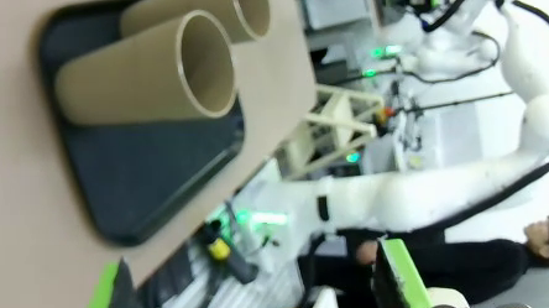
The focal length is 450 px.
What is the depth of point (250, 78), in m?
0.770
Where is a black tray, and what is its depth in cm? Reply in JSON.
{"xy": [139, 172], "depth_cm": 49.9}
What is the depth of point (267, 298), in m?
1.013
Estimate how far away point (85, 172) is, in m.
0.433
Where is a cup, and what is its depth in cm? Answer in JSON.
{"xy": [172, 71], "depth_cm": 32.7}
